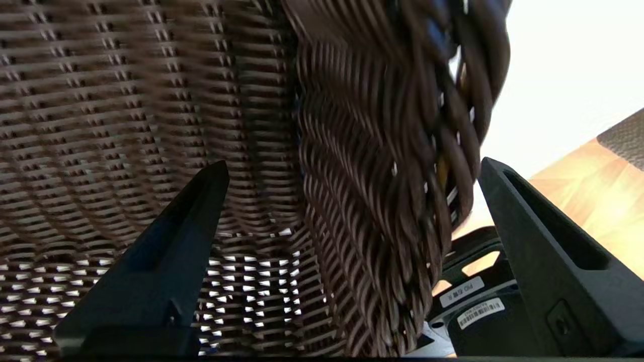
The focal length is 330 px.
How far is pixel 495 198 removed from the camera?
11.1cm

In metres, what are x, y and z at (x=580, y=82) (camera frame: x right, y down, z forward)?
(0.155, -0.061, 0.193)

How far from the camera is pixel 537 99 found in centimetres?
19.8

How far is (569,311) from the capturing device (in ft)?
0.250

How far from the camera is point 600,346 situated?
68 mm

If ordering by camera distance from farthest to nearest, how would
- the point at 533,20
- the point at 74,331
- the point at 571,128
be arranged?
the point at 571,128, the point at 533,20, the point at 74,331

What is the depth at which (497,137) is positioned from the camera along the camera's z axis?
0.209m

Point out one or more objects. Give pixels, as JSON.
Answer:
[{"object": "dark basket", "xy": [101, 75]}]

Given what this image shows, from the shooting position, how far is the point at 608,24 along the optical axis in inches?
6.91

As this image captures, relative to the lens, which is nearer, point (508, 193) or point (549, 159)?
point (508, 193)

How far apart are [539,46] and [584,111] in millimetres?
60

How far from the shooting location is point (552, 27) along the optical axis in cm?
17.6

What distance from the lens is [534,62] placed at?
0.606 feet

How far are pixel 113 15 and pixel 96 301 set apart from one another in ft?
0.448

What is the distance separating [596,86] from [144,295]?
0.254m

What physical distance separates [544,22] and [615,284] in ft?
0.520

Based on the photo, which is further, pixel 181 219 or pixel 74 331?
pixel 181 219

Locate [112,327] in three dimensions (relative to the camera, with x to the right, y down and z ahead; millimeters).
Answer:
(-40, 28, 62)
